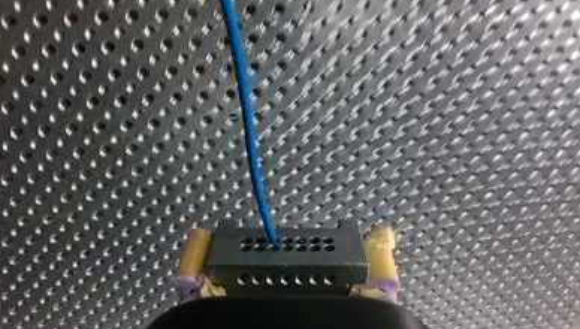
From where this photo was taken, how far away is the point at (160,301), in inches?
17.0 inches
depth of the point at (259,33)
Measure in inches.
12.8 inches
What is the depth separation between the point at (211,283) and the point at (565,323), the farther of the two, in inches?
16.1 inches
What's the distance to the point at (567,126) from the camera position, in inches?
15.6 inches
